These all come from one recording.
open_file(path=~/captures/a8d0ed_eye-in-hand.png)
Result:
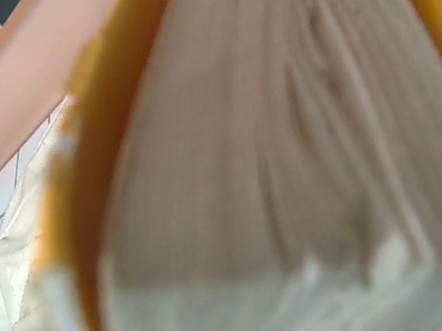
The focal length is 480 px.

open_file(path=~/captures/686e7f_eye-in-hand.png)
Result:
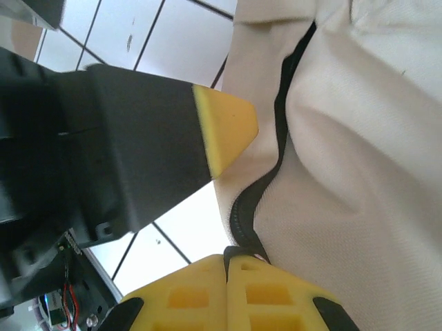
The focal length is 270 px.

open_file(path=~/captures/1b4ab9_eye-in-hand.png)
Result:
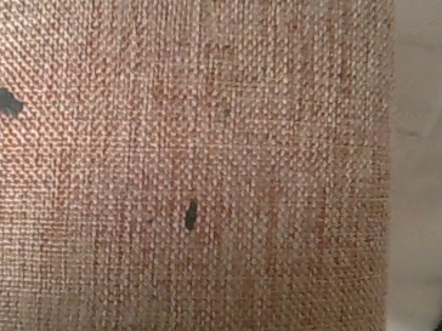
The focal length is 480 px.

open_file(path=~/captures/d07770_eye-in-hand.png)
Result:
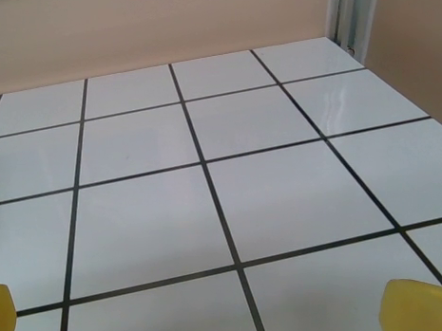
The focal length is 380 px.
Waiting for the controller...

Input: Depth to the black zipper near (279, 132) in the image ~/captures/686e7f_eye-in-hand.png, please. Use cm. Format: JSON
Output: {"estimate_cm": 16.6}
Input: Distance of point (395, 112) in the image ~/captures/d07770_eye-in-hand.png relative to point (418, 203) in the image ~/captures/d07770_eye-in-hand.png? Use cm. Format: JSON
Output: {"estimate_cm": 11.1}
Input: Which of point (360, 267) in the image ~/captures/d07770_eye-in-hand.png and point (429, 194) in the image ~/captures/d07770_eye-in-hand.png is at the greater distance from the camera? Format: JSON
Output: {"estimate": "point (429, 194) in the image ~/captures/d07770_eye-in-hand.png"}
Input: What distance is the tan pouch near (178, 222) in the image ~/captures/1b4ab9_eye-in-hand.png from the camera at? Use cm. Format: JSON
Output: {"estimate_cm": 6.1}
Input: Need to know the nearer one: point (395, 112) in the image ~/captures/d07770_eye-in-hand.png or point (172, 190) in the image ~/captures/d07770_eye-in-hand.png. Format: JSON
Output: {"estimate": "point (172, 190) in the image ~/captures/d07770_eye-in-hand.png"}
